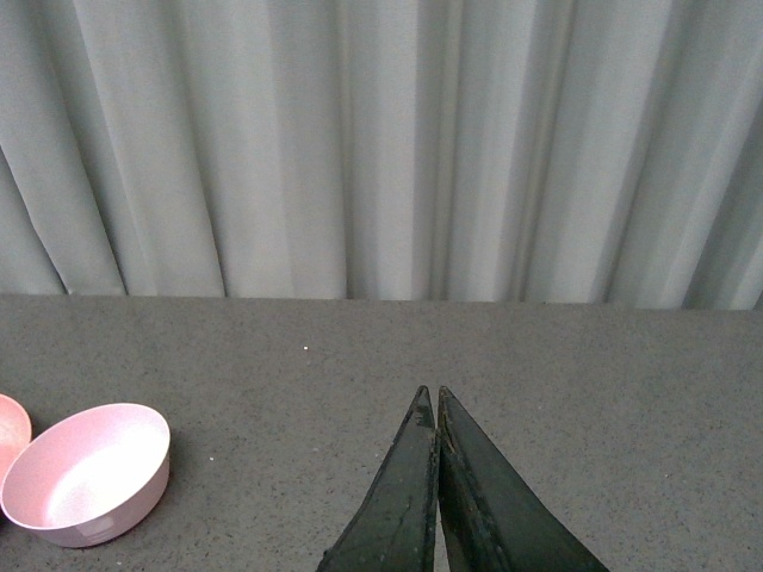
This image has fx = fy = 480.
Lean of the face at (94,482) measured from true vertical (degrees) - 81°
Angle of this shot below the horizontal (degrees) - 30°
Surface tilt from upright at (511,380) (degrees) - 90°
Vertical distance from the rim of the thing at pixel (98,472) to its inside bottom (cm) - 4.1 centimeters
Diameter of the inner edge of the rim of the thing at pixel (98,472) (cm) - 11.4 centimeters
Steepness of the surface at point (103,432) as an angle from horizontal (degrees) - 59°
